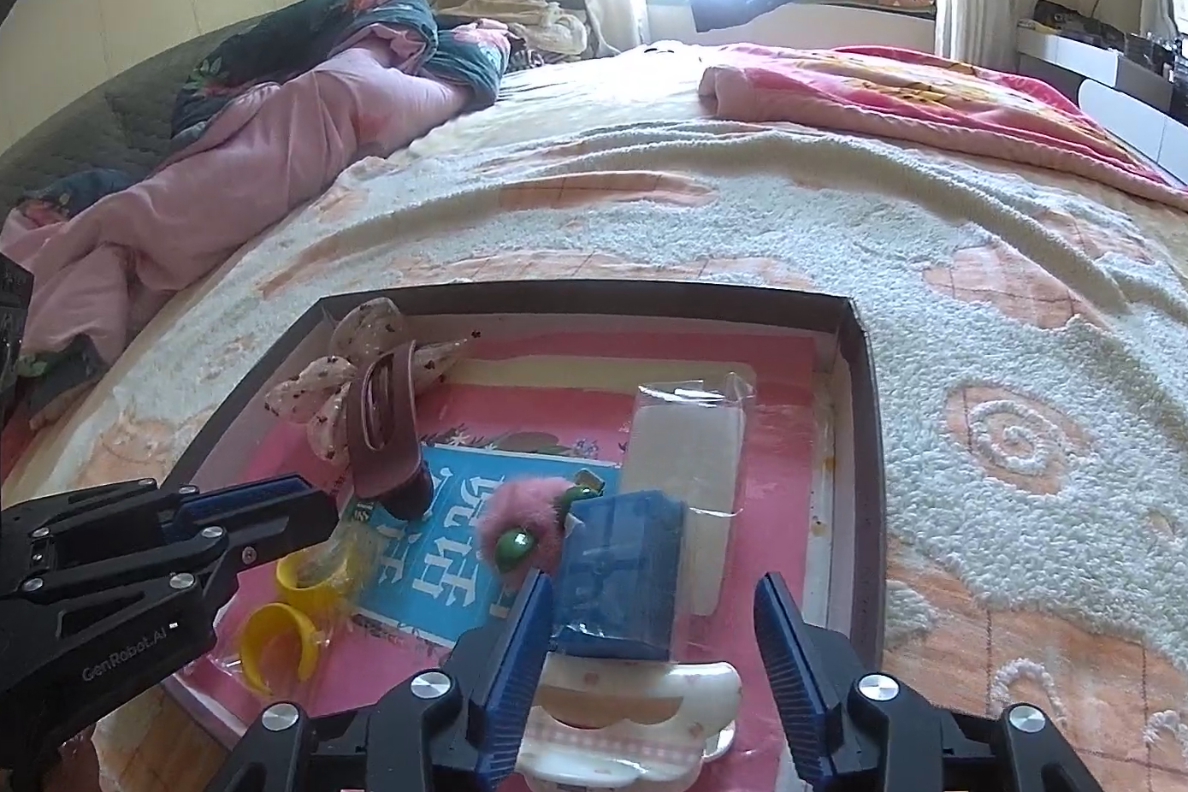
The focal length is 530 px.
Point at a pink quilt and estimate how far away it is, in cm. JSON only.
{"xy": [257, 143], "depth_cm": 51.7}
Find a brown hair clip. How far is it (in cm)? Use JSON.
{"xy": [385, 429], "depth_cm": 18.8}
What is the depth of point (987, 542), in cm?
15.6
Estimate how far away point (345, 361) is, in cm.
22.9
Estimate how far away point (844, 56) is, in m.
0.928
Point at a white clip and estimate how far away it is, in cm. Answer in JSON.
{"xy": [633, 716], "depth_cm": 11.4}
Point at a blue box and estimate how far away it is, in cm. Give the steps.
Position in the image: (624, 570)
Edge pixels: (608, 657), (627, 493)
Size in pixels = √((627 - 608)² + (657 - 493)²) = 165 px
Physical size ≈ 4.3 cm
Distance = focal length · physical size / size in pixels = 530 · 4.3 / 165 = 13.8 cm
